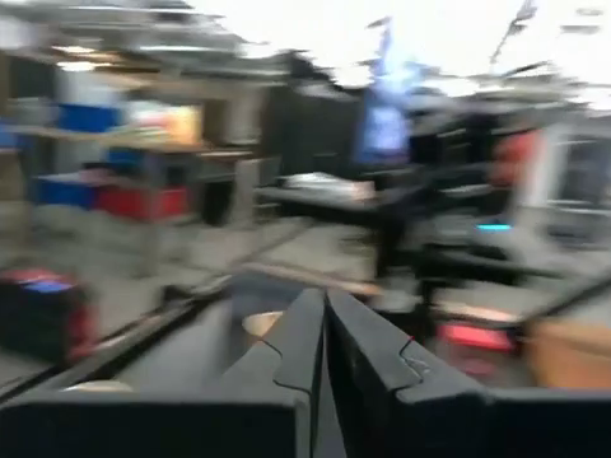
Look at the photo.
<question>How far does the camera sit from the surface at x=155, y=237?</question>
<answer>3.08 m</answer>
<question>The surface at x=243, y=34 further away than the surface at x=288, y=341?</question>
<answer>Yes</answer>
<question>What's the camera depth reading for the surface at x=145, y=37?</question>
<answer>3.95 m</answer>
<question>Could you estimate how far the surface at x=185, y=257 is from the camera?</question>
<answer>3.48 m</answer>
